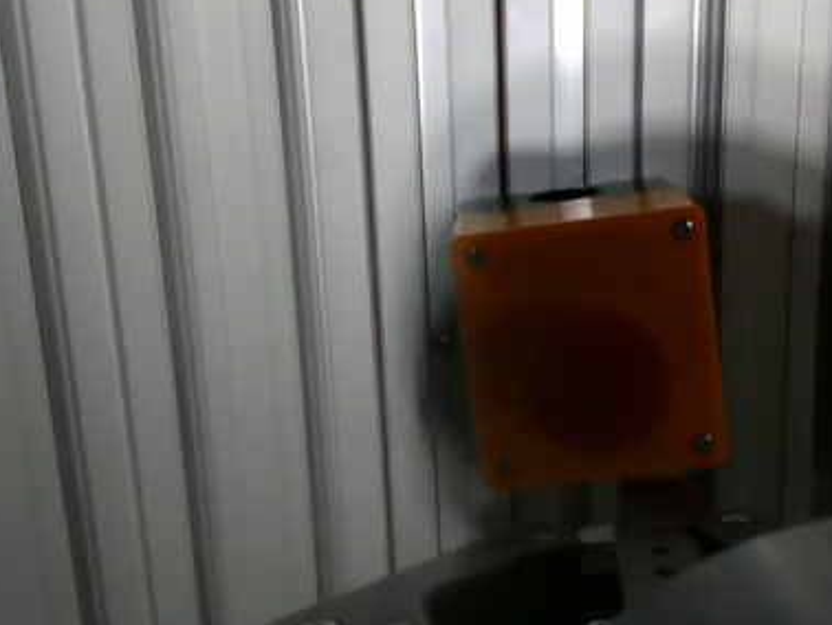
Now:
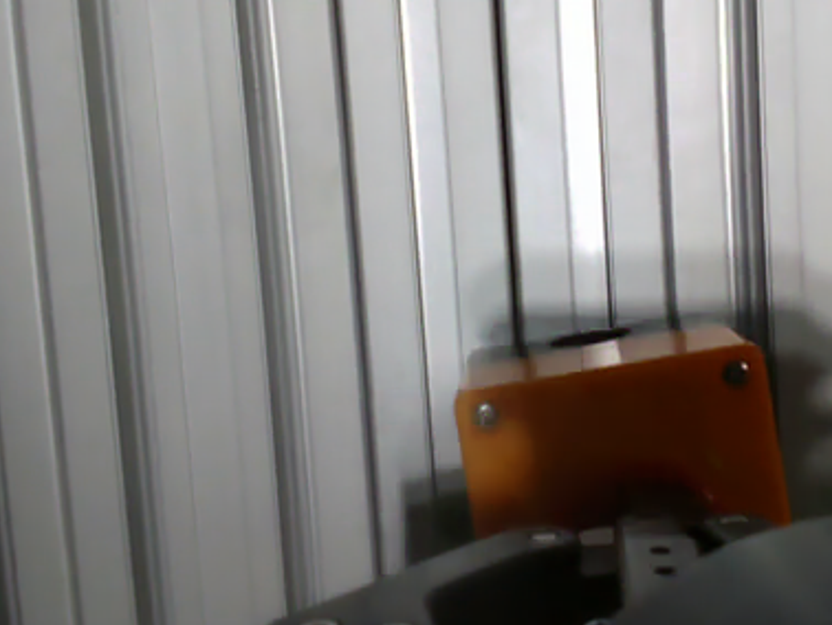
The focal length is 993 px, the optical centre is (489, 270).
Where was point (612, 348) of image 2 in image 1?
[585, 205]
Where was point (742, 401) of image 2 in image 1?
[684, 252]
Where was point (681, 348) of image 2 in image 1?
[642, 207]
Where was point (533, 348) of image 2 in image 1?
[517, 201]
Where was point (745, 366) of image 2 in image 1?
[690, 224]
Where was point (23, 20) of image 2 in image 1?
out of view
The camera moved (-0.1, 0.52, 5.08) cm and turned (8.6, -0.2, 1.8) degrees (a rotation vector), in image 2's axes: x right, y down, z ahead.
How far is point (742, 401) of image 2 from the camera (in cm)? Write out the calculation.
Same point in image 1: (684, 252)
Lens distortion: small
Corrected for the turn = (684, 252) rotated by (-8.6, 0.2, -1.8) degrees = (691, 396)
Parallax in x = 691 - 742 = -51 px
Pixels from centre = 691 - 489 = 202 px
Depth = (focal length * move right - pixels from centre * move ahead) / parallax = (993 * (-0.1) - 202 * 5.08) / (-51) = (-99.3 - 1026.16) / (-51) = -1125.46 / (-51) = 22.1 cm
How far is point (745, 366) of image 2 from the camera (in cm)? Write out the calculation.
Same point in image 1: (690, 224)
Lens distortion: small
Corrected for the turn = (690, 224) rotated by (-8.6, 0.2, -1.8) degrees = (695, 367)
Parallax in x = 695 - 745 = -50 px
Pixels from centre = 695 - 489 = 206 px
Depth = (focal length * move right - pixels from centre * move ahead) / parallax = (993 * (-0.1) - 206 * 5.08) / (-50) = (-99.3 - 1046.48) / (-50) = -1145.78 / (-50) = 22.9 cm
